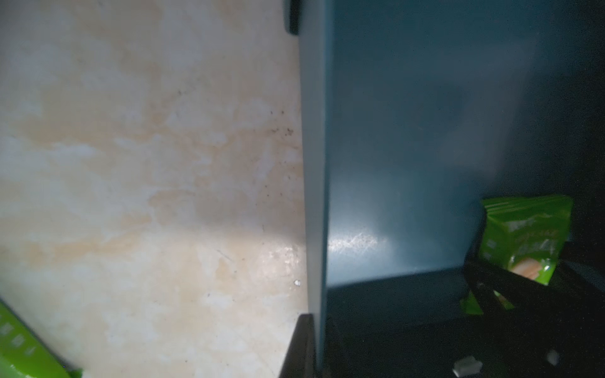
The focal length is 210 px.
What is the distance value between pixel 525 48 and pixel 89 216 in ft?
0.70

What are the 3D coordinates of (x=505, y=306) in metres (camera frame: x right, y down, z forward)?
(0.122, 0.064, 0.128)

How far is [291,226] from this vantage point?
11.4 cm

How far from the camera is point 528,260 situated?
0.396 feet

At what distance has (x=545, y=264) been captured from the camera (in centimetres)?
12.0

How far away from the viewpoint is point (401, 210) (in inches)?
4.60

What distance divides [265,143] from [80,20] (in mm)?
74

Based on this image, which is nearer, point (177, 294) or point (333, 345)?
point (333, 345)

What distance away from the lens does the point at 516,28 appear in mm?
93

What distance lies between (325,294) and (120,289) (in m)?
0.12

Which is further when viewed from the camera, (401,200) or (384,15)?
(401,200)

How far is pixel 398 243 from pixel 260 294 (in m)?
0.09

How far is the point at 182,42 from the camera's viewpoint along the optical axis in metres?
0.08

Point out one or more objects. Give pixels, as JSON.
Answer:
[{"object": "drawer", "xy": [314, 163]}]

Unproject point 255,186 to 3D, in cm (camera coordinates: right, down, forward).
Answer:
(-2.5, -0.3, 10.4)

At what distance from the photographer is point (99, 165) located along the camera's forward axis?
91 mm

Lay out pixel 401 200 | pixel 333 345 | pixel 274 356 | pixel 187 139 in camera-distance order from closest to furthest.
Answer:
pixel 333 345
pixel 187 139
pixel 401 200
pixel 274 356

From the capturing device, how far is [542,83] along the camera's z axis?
0.343 feet
